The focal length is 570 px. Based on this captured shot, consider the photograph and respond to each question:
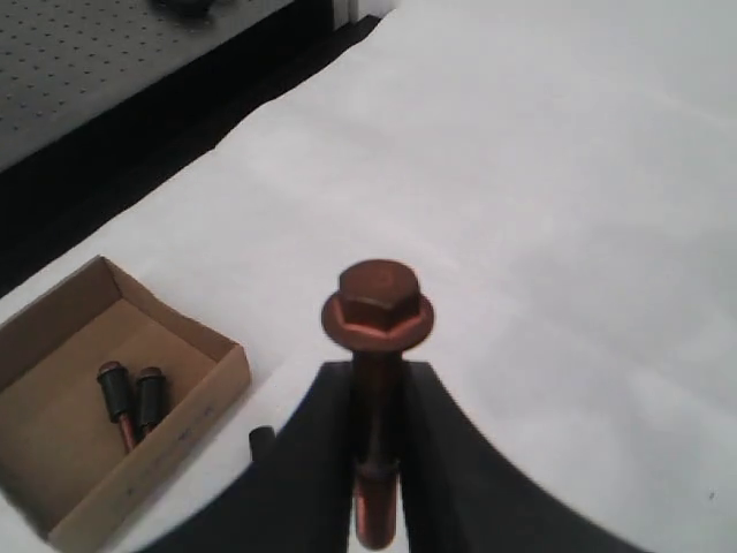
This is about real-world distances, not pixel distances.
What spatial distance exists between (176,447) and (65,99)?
1.162 feet

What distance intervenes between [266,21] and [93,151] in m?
0.260

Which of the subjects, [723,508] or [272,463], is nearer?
[272,463]

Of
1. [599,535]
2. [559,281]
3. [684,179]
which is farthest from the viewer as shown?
[684,179]

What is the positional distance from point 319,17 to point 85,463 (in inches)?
23.59

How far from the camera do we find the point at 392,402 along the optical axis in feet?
0.344

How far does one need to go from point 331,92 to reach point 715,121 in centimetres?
43.6

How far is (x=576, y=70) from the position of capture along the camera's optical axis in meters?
0.699

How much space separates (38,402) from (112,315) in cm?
8.0

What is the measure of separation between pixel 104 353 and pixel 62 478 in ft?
0.306

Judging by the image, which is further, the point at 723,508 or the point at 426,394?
the point at 723,508

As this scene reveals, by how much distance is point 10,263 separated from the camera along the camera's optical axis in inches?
19.09

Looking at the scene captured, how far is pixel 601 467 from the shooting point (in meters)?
0.391

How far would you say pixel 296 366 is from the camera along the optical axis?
42.9 cm

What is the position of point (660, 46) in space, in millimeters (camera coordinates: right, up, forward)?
(334, 236, 660)

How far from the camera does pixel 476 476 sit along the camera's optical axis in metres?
0.075

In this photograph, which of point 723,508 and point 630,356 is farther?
point 630,356

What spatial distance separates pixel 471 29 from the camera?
0.741m

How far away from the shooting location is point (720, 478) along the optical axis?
39.0 cm

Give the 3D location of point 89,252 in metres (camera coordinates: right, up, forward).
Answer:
(-0.240, -0.001, 0.491)

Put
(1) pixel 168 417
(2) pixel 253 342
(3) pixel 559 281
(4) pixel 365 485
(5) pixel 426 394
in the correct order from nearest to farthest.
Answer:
(5) pixel 426 394 < (4) pixel 365 485 < (1) pixel 168 417 < (2) pixel 253 342 < (3) pixel 559 281

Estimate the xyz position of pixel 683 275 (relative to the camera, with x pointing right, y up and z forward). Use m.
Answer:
(0.277, -0.021, 0.506)

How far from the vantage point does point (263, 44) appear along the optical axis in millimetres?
677
